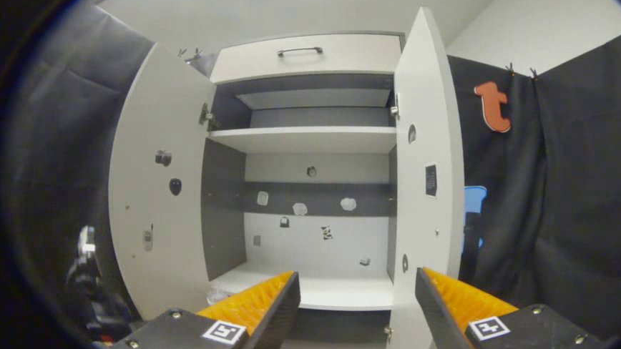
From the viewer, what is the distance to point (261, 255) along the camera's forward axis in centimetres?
74.2

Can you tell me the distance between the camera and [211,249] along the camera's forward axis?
557 mm

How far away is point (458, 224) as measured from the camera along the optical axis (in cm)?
18.1

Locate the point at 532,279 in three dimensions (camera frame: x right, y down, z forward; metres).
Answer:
(0.994, 0.570, 0.568)

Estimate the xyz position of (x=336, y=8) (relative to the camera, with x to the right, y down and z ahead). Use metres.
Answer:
(0.129, -1.696, 1.540)

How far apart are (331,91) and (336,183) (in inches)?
12.60

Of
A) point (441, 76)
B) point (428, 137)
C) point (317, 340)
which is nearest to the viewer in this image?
point (441, 76)

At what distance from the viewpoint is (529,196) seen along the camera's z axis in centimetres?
64.7

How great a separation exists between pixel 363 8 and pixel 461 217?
220.1cm

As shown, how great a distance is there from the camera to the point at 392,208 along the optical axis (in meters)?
0.600

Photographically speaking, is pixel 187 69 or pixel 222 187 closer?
pixel 187 69

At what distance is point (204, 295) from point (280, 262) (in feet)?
1.012

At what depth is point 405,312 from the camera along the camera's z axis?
0.317m

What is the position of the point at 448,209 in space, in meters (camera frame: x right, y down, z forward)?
(0.133, 0.040, 0.191)

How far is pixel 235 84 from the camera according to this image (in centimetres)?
56.2

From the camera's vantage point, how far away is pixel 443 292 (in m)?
0.098

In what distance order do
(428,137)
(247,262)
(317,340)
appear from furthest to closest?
(247,262)
(317,340)
(428,137)

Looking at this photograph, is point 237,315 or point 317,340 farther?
point 317,340

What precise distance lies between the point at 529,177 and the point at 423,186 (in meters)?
0.864

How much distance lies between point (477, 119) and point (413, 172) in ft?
2.330

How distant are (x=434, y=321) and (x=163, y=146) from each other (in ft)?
1.642

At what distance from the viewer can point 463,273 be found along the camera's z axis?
703mm

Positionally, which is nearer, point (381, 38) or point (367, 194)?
point (381, 38)
